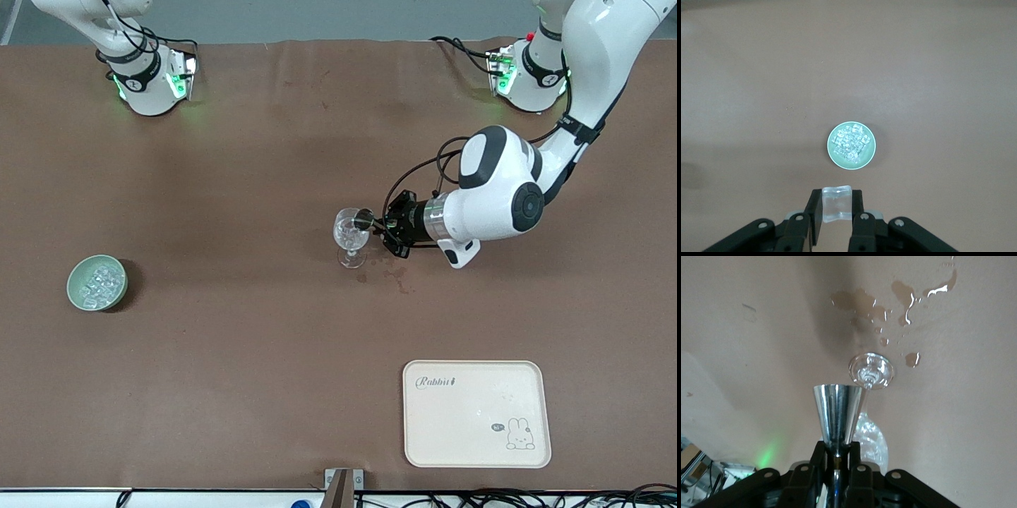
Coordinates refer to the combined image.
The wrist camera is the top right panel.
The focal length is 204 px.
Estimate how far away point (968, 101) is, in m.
0.598
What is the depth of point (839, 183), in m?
0.623
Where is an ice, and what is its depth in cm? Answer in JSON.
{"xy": [836, 203], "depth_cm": 14.9}
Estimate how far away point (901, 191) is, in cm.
61.8
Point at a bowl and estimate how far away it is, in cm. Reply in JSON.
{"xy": [851, 146], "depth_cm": 59.2}
